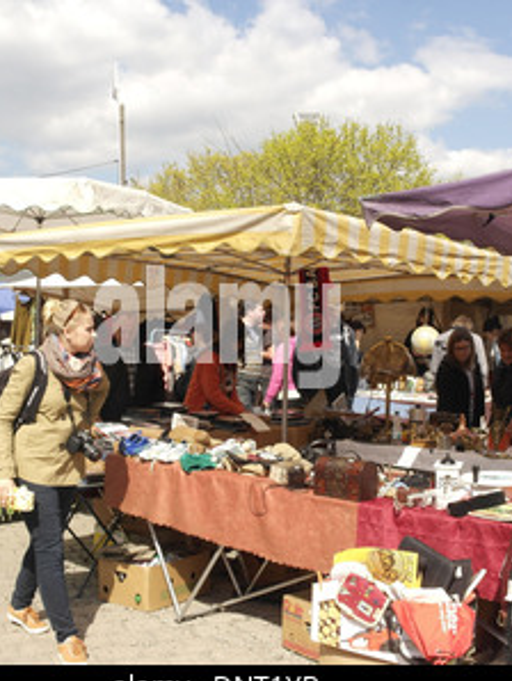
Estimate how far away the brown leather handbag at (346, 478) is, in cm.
366.8
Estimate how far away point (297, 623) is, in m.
3.967
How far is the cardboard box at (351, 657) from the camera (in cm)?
319.2
